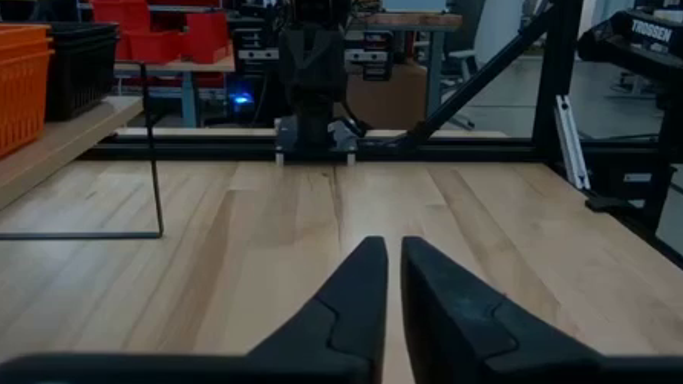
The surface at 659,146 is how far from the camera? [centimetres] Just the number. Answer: 79.2
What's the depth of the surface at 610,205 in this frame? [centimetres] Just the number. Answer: 60.6
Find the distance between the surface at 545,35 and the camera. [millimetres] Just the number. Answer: 736
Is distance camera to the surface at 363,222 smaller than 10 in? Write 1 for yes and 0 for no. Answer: 0
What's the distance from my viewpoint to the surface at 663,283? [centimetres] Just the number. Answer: 45.5
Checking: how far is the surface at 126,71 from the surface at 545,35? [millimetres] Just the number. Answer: 2015
